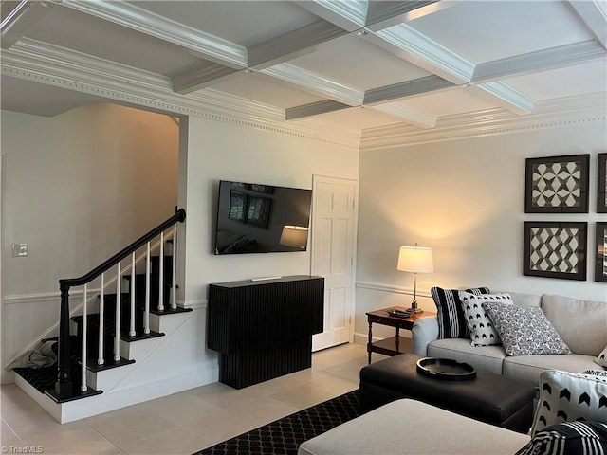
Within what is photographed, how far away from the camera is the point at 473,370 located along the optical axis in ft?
10.3

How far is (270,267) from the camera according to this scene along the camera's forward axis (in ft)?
15.3

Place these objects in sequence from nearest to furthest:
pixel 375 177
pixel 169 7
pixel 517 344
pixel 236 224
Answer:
pixel 169 7
pixel 517 344
pixel 236 224
pixel 375 177

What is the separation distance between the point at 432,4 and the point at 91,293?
3.97 meters

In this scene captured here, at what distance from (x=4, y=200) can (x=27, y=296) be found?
88cm

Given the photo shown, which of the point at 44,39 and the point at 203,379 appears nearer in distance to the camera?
the point at 44,39

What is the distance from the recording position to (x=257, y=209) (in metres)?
4.30

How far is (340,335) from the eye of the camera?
548 centimetres

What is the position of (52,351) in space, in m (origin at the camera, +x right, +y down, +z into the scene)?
(-2.23, 1.10, 4.02)

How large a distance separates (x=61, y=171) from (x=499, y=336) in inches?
166

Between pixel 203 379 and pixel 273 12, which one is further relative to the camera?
pixel 203 379

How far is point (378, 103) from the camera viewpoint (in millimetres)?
3957

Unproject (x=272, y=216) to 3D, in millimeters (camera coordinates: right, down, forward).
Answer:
(-304, -108, 4457)

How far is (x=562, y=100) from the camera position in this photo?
13.2ft

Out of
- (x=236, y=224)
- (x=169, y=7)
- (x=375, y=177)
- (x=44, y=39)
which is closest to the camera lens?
(x=169, y=7)

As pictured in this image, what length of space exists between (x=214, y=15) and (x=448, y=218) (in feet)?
10.7

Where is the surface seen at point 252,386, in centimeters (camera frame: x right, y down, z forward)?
(-46, 143, 408)

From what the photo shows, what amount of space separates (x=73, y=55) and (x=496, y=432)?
3.49m

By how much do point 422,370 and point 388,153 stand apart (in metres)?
2.93

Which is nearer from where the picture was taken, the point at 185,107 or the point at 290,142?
the point at 185,107

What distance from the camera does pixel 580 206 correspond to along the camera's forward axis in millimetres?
3963

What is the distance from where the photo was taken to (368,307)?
5.50 metres

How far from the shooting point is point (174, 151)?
5160mm
